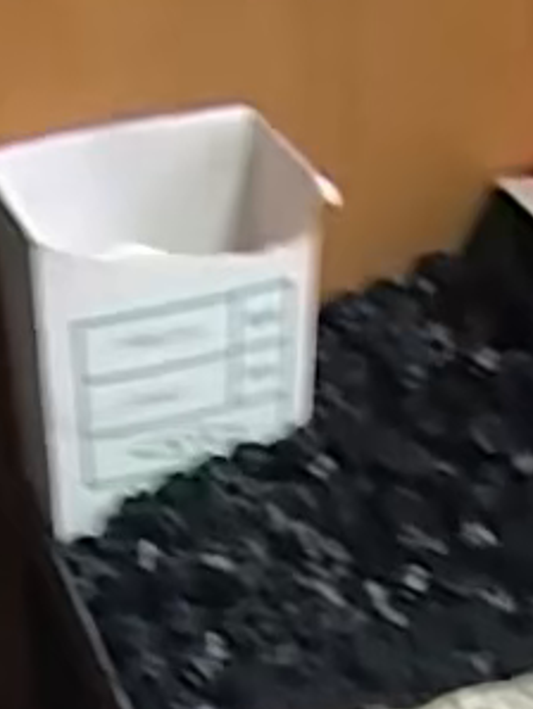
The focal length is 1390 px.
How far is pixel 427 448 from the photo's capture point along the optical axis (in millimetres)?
602

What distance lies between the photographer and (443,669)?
521 mm

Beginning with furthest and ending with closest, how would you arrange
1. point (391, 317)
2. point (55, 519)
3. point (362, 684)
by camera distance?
point (391, 317) → point (55, 519) → point (362, 684)

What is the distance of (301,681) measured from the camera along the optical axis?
20.55 inches

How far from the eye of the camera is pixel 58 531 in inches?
22.80

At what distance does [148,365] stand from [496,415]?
5.92 inches

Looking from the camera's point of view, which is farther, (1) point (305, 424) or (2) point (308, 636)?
(1) point (305, 424)

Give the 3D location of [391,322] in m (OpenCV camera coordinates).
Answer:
(0.057, -0.014, 0.654)

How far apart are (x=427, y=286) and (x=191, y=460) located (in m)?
0.162

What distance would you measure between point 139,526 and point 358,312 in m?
0.153

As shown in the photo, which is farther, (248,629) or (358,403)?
(358,403)

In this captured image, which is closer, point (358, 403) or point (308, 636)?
point (308, 636)

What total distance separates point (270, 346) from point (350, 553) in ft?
0.297

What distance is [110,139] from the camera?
57.0 cm

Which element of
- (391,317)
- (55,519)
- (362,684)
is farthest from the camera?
(391,317)

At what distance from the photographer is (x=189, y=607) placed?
527mm

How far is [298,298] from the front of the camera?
0.563m

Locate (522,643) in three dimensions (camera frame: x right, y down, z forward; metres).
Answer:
(0.096, 0.109, 0.527)

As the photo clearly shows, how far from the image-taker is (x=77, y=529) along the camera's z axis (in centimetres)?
58.2

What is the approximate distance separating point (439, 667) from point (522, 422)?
119mm

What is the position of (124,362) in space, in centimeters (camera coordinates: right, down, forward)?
(-5.6, 0.3, 55.4)

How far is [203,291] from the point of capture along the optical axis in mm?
548

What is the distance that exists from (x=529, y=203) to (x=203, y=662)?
0.906 ft
